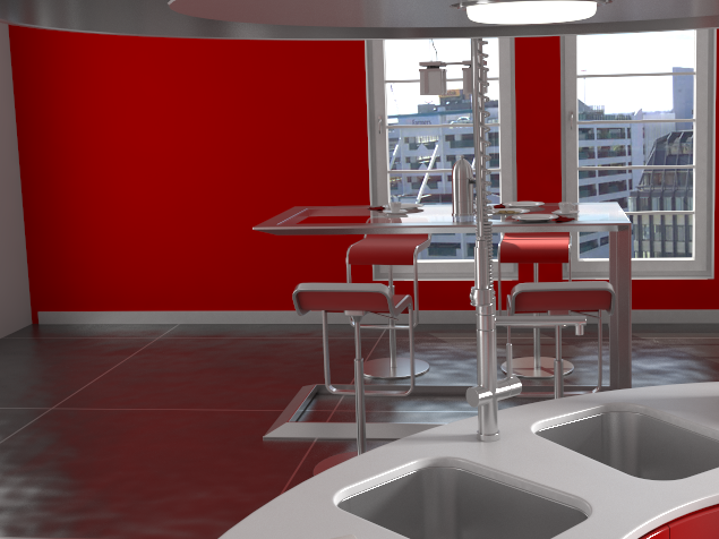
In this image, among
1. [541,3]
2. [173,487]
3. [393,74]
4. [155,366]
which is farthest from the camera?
[393,74]

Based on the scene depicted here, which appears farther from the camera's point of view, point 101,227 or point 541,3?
point 101,227

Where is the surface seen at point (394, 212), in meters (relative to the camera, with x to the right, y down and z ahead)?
(0.17, -0.28, 4.91)

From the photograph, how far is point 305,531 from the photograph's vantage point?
1706mm

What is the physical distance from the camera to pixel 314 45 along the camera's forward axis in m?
6.74

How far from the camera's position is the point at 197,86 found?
6.93 metres

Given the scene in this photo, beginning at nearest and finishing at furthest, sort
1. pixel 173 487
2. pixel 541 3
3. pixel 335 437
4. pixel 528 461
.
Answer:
pixel 541 3 < pixel 528 461 < pixel 173 487 < pixel 335 437

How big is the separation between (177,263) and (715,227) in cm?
370

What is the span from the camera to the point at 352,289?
12.9 ft

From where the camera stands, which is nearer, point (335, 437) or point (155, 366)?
point (335, 437)

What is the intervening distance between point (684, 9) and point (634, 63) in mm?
6152

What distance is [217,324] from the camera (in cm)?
719

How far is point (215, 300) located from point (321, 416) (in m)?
2.32

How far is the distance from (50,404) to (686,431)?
4097mm

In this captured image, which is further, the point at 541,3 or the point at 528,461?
the point at 528,461

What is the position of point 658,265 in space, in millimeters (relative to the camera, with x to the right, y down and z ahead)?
(2030, -25, 6703)

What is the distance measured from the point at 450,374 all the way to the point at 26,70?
12.3 ft

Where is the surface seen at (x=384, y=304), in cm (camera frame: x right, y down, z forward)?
(10, 14, 398)

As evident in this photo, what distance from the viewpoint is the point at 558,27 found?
91cm

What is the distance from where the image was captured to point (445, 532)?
2030mm

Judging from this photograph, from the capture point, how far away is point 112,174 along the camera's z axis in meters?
7.16

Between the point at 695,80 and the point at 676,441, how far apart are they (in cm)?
482

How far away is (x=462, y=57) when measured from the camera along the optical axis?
22.0 ft
